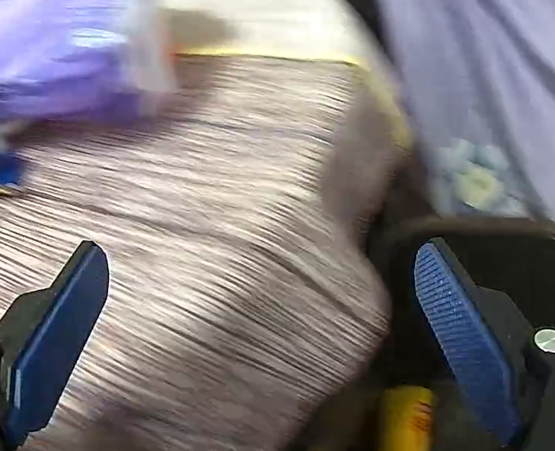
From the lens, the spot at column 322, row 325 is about 8.6 inches away.
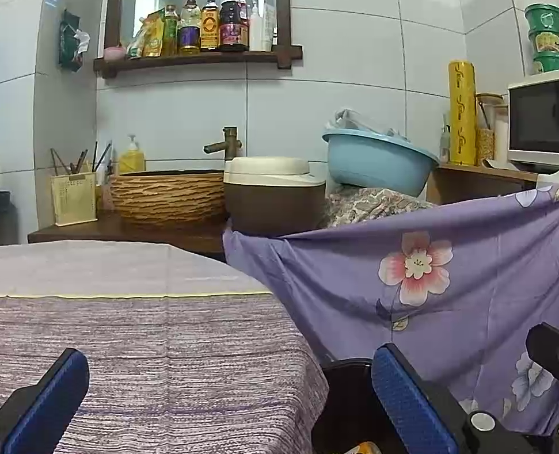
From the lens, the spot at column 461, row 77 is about 39.4 inches away.
